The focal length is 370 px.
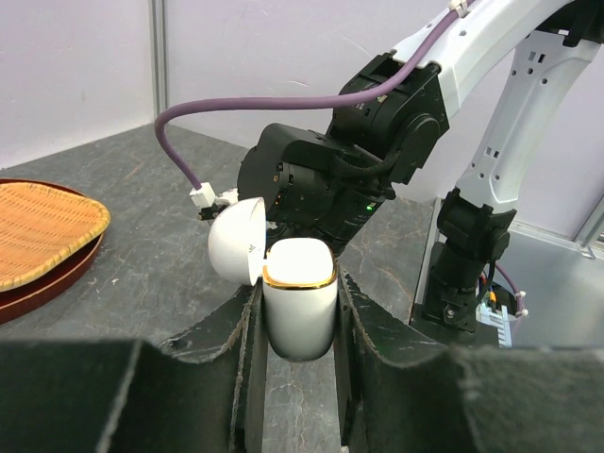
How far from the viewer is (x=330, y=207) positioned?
290 mm

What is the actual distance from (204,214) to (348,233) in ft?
0.482

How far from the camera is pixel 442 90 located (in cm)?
27.2

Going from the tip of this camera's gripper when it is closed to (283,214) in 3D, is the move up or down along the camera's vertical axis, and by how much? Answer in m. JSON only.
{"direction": "up", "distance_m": 0.028}

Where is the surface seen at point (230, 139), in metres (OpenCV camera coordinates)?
(-0.192, -0.222, 0.924)

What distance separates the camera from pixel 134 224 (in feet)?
1.820

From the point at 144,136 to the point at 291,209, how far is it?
2.352ft

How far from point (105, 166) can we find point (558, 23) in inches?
27.89

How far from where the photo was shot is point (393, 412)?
5.5 cm

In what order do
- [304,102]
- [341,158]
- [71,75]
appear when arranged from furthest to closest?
[71,75], [341,158], [304,102]

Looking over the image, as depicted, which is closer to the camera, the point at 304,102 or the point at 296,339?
the point at 296,339

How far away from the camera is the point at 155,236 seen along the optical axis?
53.8 cm

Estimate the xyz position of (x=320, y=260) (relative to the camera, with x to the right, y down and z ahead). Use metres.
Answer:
(0.004, 0.010, 0.111)

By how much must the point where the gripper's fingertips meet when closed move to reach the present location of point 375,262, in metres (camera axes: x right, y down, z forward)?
(0.107, 0.035, 0.424)

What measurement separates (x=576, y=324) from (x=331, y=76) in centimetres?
62.0

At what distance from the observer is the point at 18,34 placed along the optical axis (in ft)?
2.008

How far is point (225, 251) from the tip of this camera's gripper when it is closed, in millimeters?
47

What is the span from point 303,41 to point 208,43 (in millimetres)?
237

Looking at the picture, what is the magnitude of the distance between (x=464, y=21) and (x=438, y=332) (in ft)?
1.138

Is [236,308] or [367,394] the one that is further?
[236,308]

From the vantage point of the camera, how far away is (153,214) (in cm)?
58.5

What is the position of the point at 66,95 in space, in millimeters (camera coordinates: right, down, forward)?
(-475, -261, 722)

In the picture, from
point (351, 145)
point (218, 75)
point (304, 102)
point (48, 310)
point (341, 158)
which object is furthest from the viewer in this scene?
point (218, 75)

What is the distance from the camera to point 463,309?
49.4cm

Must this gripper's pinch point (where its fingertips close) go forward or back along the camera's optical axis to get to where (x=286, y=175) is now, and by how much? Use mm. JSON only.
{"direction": "forward", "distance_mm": 91}

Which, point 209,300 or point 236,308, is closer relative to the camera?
point 236,308

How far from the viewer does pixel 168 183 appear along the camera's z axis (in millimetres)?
676
